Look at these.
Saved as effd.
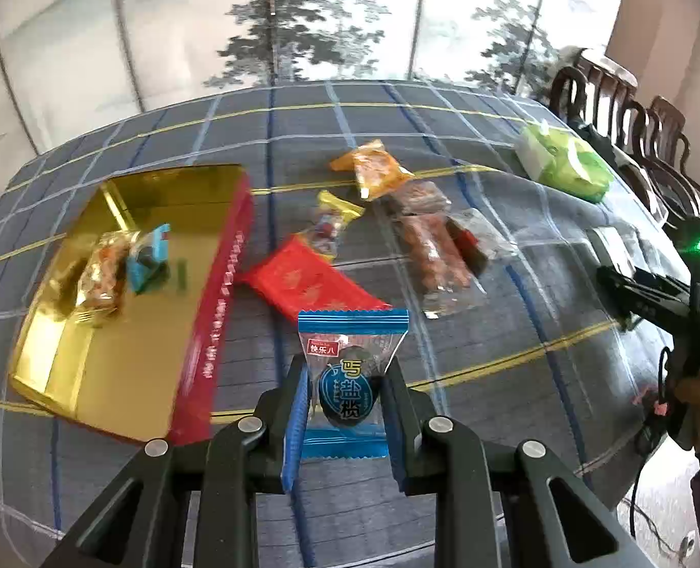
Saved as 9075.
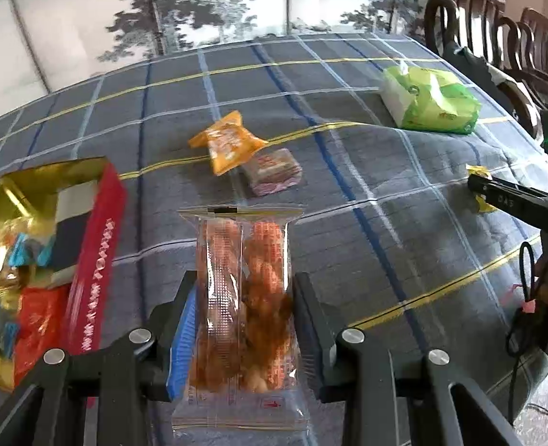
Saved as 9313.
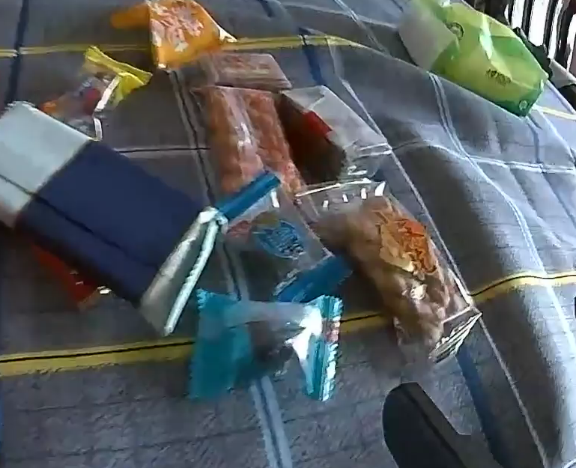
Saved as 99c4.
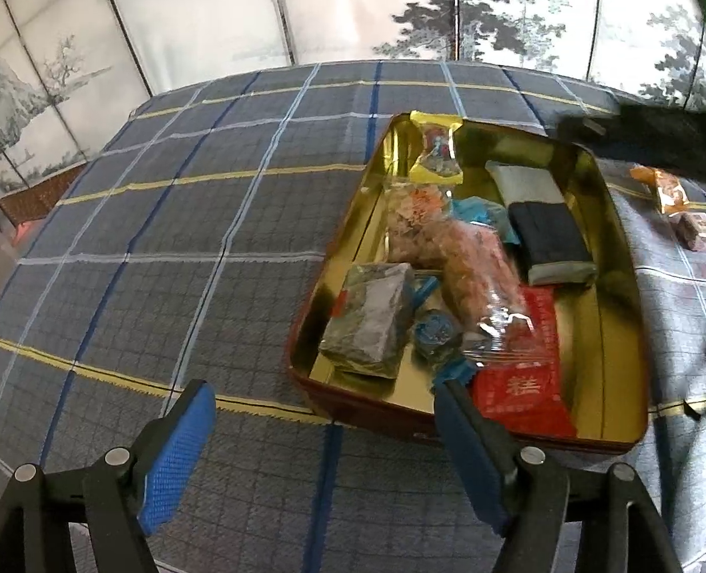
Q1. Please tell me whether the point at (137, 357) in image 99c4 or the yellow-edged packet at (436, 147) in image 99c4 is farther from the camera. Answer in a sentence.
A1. Between the point at (137, 357) in image 99c4 and the yellow-edged packet at (436, 147) in image 99c4, the object deeper in the scene is the yellow-edged packet at (436, 147) in image 99c4.

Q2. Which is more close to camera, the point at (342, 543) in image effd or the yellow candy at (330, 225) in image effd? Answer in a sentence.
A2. Looking at the point at (342, 543) in image effd and the yellow candy at (330, 225) in image effd, the camera sits closer to the point at (342, 543) in image effd.

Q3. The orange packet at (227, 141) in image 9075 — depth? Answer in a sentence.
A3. The distance from the camera to the orange packet at (227, 141) in image 9075 is 0.294 m.

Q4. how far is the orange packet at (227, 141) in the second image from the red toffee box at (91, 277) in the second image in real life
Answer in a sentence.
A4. The vector from the red toffee box at (91, 277) in the second image to the orange packet at (227, 141) in the second image has a length of 0.187 m.

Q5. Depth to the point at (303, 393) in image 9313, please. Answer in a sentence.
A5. In camera coordinates, the point at (303, 393) in image 9313 has a depth of 0.176 m.

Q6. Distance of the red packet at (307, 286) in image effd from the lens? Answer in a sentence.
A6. The picture puts the red packet at (307, 286) in image effd at a depth of 0.229 m.

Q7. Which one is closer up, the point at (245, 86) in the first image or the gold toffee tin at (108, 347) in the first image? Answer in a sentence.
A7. Weighing the point at (245, 86) in the first image against the gold toffee tin at (108, 347) in the first image for camera distance, the nearer is the gold toffee tin at (108, 347) in the first image.

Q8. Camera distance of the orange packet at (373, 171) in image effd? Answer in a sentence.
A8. From the look of it, the orange packet at (373, 171) in image effd is 0.292 m from the camera.

